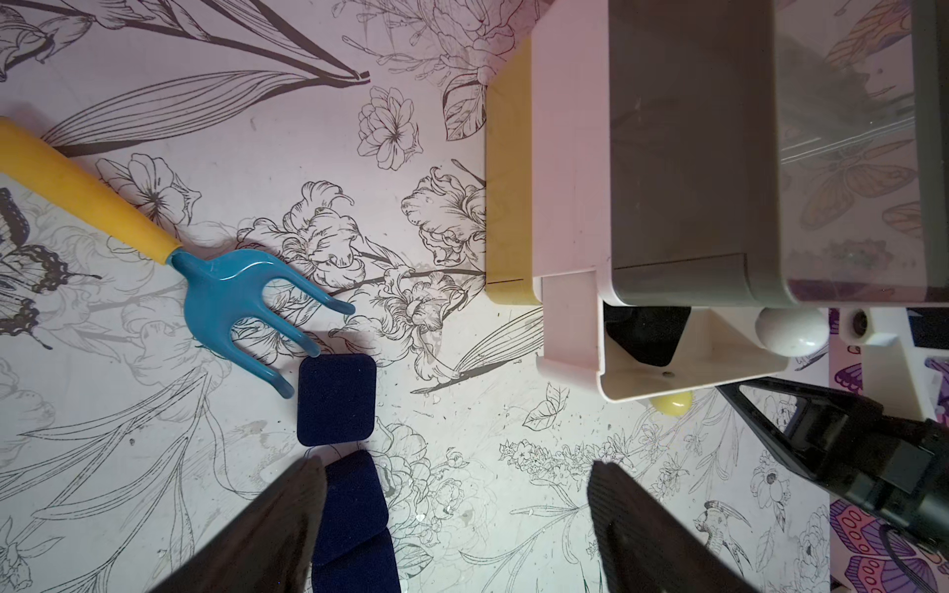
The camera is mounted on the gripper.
<question>How much left-right adjustment before the fingers are lined up with the hand fork at pixel (229, 280)?</question>
<answer>158 millimeters left</answer>
<question>Report the distance the hand fork at pixel (229, 280) lies ahead of the fingertips along the gripper's heading.</question>
<answer>145 millimeters</answer>
